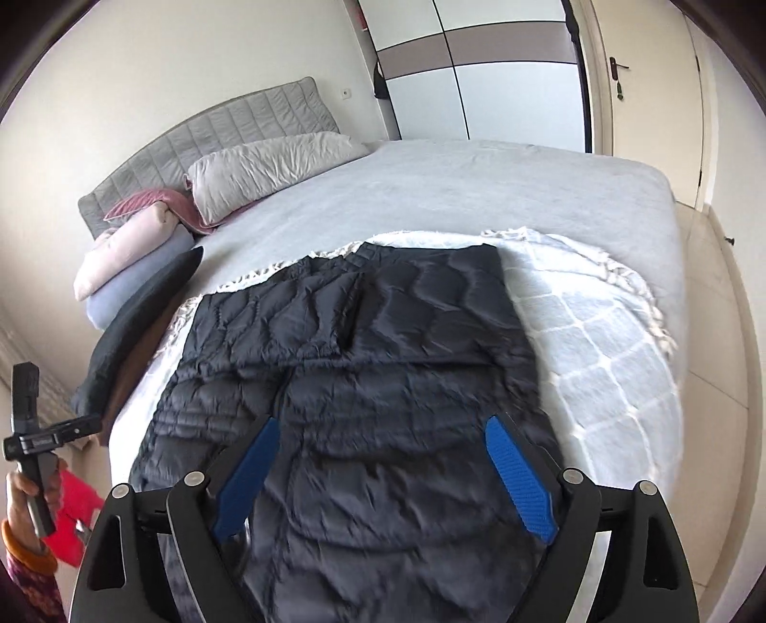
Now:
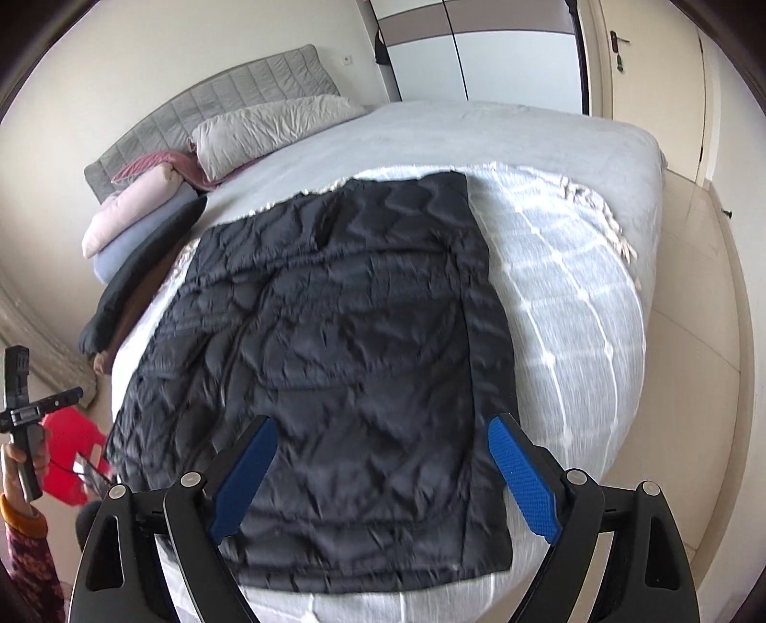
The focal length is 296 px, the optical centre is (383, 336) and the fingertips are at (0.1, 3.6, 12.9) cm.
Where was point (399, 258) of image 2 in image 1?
[440, 376]
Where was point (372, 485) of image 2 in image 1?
out of view
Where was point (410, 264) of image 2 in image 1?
[454, 385]
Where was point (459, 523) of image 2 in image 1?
out of view
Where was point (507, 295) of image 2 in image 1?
[558, 418]
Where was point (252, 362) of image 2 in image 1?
[277, 494]
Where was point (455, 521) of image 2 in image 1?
out of view
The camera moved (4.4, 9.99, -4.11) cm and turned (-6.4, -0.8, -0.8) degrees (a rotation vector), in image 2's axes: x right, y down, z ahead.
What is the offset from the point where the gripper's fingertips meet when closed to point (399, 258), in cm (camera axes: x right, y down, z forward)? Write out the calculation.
In image 1: (440, 376)
Lens distortion: small
Corrected for the turn = (440, 376) rotated by (6.4, 0.8, 0.8) degrees = (443, 344)
Shift in y = 344 - 258 = 86 px
Pixels from centre = 344 - 336 = 8 px
Depth = (focal length * move down - pixels from centre * move ahead) / shift = (296 * 9.99 - 8 * (-4.11)) / 86 = (2957.04 - (-32.88)) / 86 = 2989.92 / 86 = 34.8 cm
Right of the camera: about 1.9 cm
Down from the camera: about -9.5 cm
Offset = (right, down, depth) - fingertips = (1.9, -9.5, 34.8) - (0.1, 3.6, 12.9) = (1.8, -13.1, 21.9) cm
Between the fingers? no
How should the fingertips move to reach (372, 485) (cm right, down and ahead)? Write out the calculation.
In image 1: out of view, so can't triangulate
Depth by eye: about 17.9 cm
Right of the camera: about -0.8 cm
Down from the camera: about 9.9 cm
Offset = (right, down, depth) - fingertips = (-0.8, 9.9, 17.9) - (0.1, 3.6, 12.9) = (-0.9, 6.3, 5.0) cm
Between the fingers? no
